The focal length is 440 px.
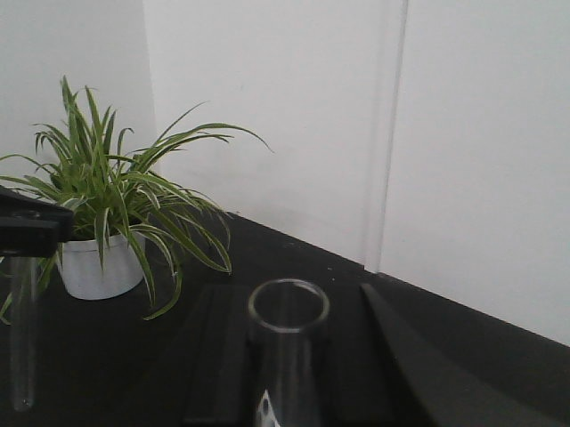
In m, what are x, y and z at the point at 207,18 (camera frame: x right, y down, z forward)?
(-0.178, -0.414, 1.010)

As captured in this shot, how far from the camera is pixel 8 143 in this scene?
3.261ft

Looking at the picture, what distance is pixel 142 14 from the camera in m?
1.161

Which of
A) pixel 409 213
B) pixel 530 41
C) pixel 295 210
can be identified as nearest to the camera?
pixel 530 41

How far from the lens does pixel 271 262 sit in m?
0.921

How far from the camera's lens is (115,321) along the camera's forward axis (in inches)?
28.90

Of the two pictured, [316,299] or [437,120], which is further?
[437,120]

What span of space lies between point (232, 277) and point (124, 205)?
0.264 m

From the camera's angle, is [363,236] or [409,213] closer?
[409,213]

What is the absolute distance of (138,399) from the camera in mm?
75

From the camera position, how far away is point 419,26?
710mm

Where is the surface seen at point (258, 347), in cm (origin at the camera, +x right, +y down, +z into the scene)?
(-0.6, 3.1, 9.1)

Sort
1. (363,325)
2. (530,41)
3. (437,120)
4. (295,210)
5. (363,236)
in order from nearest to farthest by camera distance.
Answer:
(363,325) < (530,41) < (437,120) < (363,236) < (295,210)

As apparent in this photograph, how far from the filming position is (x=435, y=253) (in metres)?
0.806

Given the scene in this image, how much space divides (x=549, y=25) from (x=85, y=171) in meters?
0.715

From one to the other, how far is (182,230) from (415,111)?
1.525 feet

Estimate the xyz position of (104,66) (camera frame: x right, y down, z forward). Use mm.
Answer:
(-457, -336, 1117)

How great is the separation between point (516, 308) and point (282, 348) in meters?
0.768

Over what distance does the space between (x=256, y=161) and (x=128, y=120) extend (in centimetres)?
41.5

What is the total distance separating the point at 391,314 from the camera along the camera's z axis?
0.100 metres

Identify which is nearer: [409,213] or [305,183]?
[409,213]

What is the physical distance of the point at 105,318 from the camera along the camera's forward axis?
741 millimetres

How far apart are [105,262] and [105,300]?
0.079 m
